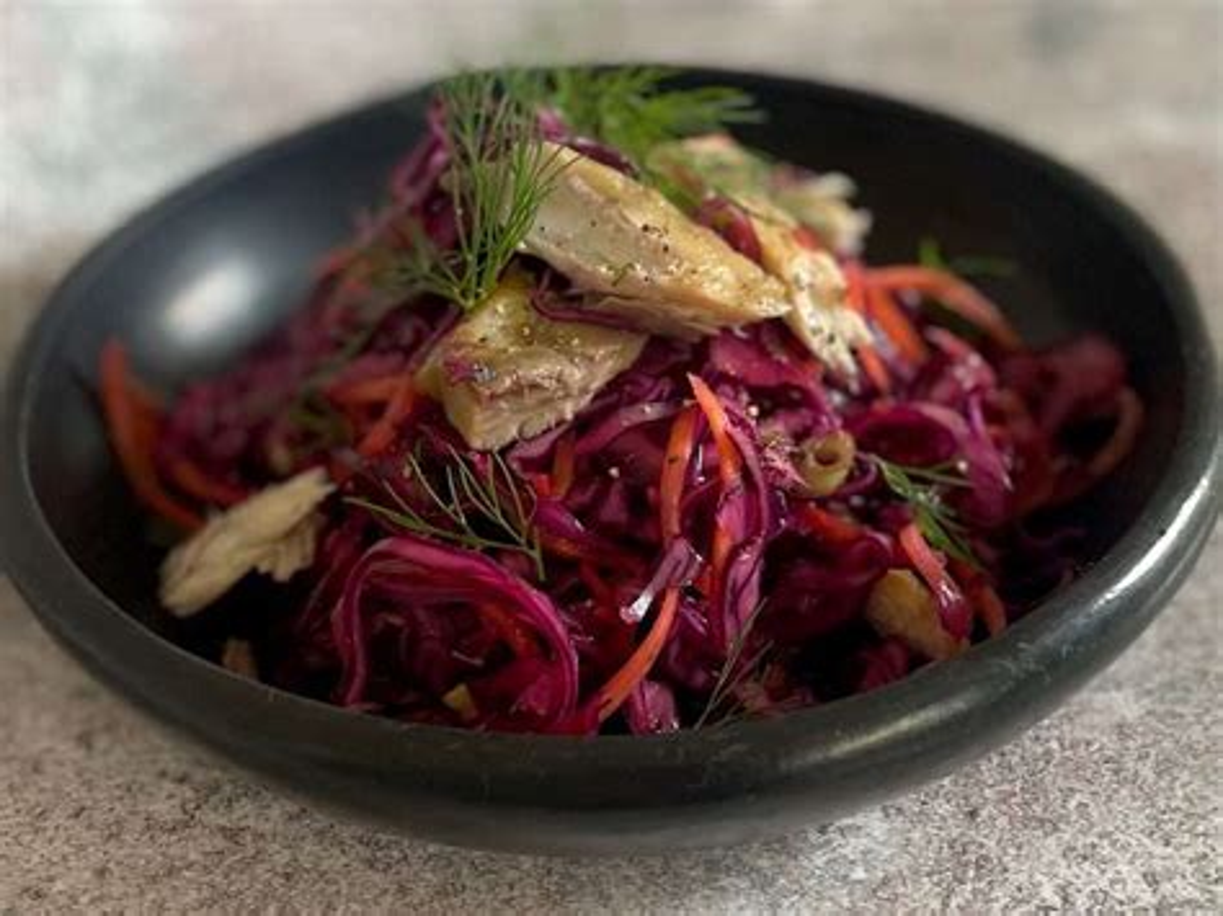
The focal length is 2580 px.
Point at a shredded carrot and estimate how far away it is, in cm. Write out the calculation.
Location: (723, 470)
Edges: (708, 385), (721, 584)
Size in pixels = √((721 − 708)² + (584 − 385)²) = 199 px
Actual size ≈ 3.2 cm
Distance from the camera = focal length × actual size / size in pixels = 2580 × 3.2 / 199 = 41.5 cm
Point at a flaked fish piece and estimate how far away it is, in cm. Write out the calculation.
Location: (646, 254)
Edges: (545, 199), (777, 316)
Size in pixels = √((777 − 545)² + (316 − 199)²) = 260 px
Actual size ≈ 4.3 cm
Distance from the camera = focal length × actual size / size in pixels = 2580 × 4.3 / 260 = 42.7 cm
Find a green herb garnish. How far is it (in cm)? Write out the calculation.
Location: (481, 187)
Edges: (447, 298), (519, 70)
Size in pixels = √((519 − 447)² + (298 − 70)²) = 239 px
Actual size ≈ 4.1 cm
Distance from the camera = focal length × actual size / size in pixels = 2580 × 4.1 / 239 = 44.3 cm
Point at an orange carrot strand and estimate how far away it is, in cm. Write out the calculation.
Location: (948, 298)
Edges: (873, 269), (1017, 336)
Size in pixels = √((1017 − 873)² + (336 − 269)²) = 159 px
Actual size ≈ 3.2 cm
Distance from the camera = focal length × actual size / size in pixels = 2580 × 3.2 / 159 = 51.9 cm
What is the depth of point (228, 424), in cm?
51.3
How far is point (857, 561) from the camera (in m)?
0.43
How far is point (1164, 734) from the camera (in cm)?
44.2
